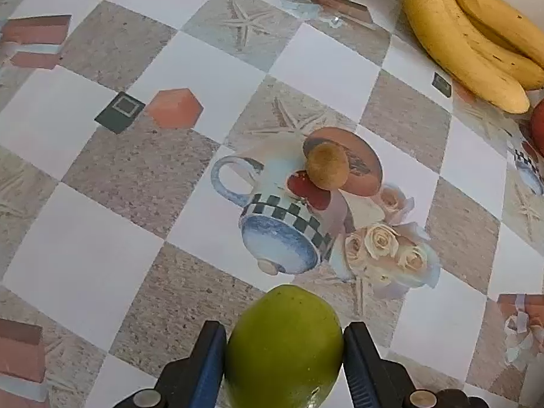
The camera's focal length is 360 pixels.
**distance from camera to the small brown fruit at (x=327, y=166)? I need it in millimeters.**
Roughly 184 millimeters.

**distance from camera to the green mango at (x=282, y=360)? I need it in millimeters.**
Roughly 102 millimeters.

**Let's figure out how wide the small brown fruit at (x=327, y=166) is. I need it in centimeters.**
The small brown fruit at (x=327, y=166): about 2.3 centimeters.

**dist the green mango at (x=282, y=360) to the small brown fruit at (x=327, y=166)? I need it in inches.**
Estimated: 4.4 inches.

